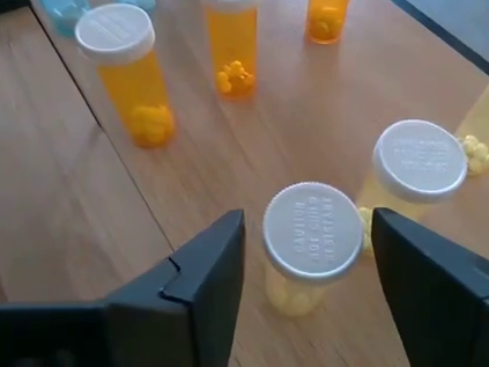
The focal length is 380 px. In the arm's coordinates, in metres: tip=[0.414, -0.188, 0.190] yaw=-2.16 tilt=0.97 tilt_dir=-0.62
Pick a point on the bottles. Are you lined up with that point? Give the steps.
Bottles: at (229, 26)
Where the gripper would land if it went straight down: (315, 222)
Offset right in the picture ~ -0.031 m
Offset up in the picture ~ 0.088 m
Picture right, in the arm's axes = (cos(yaw), sin(yaw)) = (cos(-2.16), sin(-2.16)) = (-0.556, -0.831)
Picture up, in the arm's axes = (-sin(yaw), cos(yaw)) = (0.831, -0.556)
Move = offset right * picture right + offset up * picture up = -0.031 * (-0.556, -0.831) + 0.088 * (0.831, -0.556) = (0.090, -0.023) m
Target = tip + move = (0.414, -0.188) + (0.090, -0.023) = (0.504, -0.211) m
Length of the move = sqrt(0.090**2 + (-0.023)**2) = 0.093 m
Lined up (within 0.02 m)? 0.093 >= 0.02, so no
